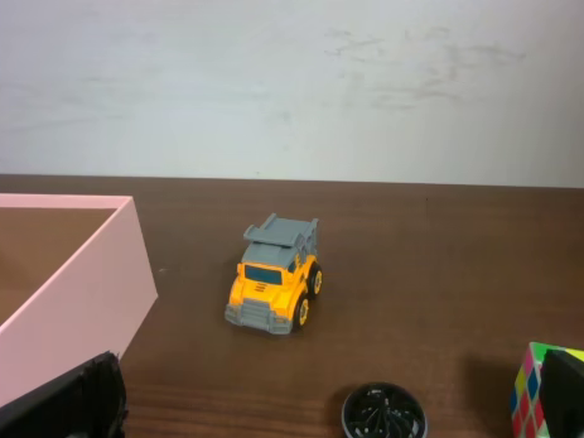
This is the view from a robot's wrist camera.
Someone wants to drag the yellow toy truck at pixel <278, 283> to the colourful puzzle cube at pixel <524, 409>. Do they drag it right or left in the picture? Right.
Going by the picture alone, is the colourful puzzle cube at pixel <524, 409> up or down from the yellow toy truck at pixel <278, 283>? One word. Down.
